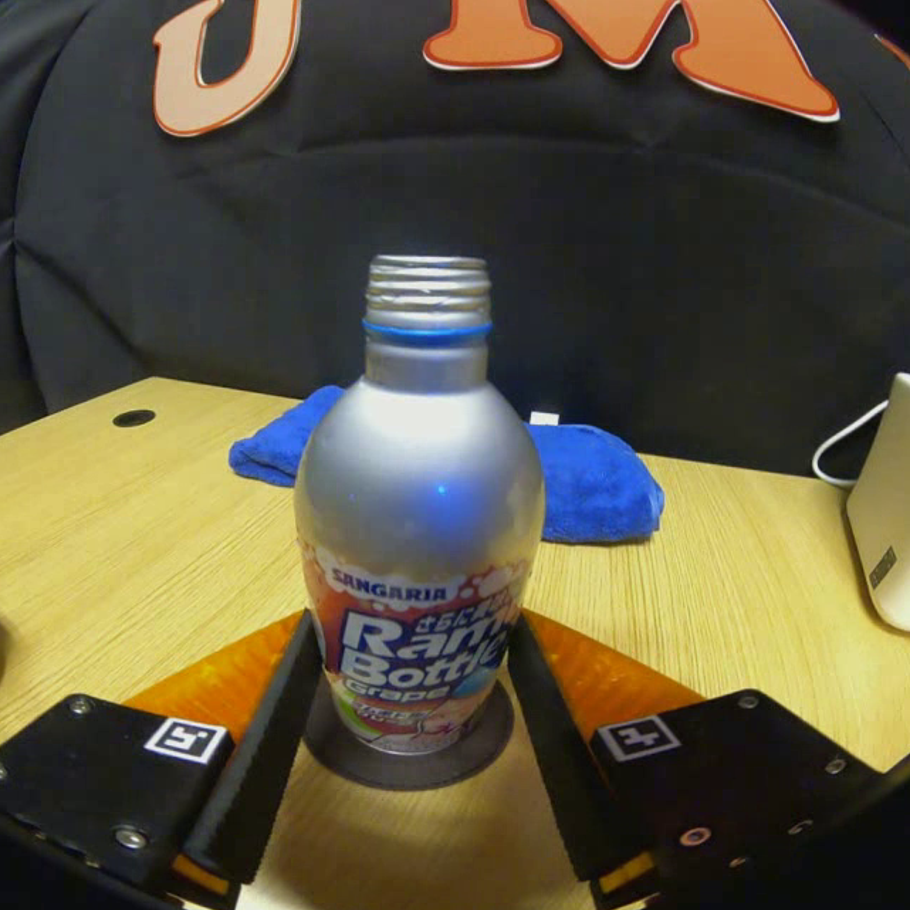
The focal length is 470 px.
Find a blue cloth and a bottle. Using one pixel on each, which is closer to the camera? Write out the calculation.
Blue cloth: at (622, 511), depth ≈ 28.7 cm
Bottle: at (420, 469), depth ≈ 8.8 cm
Depths: 8.8 < 28.7
Closer to the camera: bottle
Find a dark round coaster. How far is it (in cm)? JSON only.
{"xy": [388, 771], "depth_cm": 14.1}
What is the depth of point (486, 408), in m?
0.095
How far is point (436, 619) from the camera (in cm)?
9.8
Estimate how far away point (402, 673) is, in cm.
11.0
